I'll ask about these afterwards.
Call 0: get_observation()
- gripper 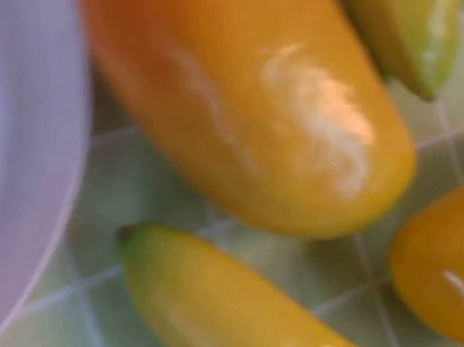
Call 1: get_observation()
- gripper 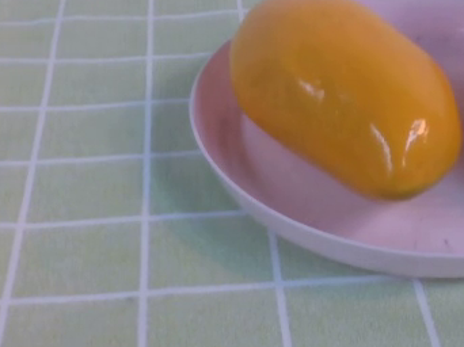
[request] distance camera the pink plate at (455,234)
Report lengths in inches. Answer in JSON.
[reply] {"estimate_in": 12.1}
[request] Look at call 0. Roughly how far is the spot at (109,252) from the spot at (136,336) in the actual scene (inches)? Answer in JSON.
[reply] {"estimate_in": 1.2}
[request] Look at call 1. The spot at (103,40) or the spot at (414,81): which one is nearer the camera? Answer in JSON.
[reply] {"estimate": "spot at (414,81)"}
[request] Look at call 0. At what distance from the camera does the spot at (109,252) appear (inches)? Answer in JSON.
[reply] {"estimate_in": 10.8}
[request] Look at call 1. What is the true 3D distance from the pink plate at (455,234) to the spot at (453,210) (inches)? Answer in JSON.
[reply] {"estimate_in": 0.5}
